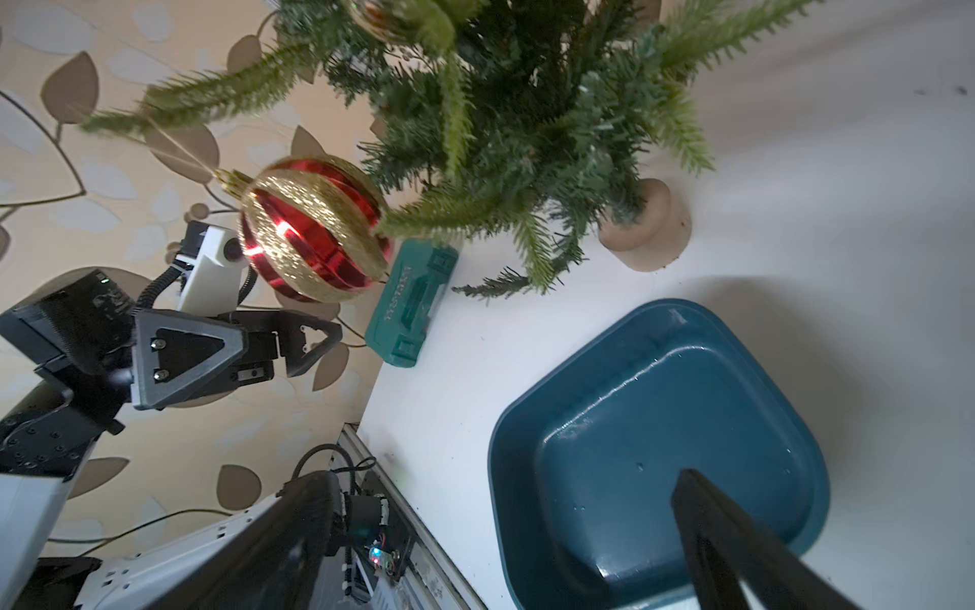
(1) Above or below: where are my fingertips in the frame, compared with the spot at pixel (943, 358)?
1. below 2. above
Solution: 1. below
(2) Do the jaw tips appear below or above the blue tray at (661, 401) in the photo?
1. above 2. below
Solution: 2. below
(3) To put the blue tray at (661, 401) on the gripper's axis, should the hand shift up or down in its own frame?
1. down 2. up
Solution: 1. down
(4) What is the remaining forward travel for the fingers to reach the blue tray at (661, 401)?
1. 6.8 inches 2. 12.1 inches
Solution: 1. 6.8 inches
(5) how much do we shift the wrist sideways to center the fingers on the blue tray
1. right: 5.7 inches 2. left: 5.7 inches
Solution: 1. right: 5.7 inches
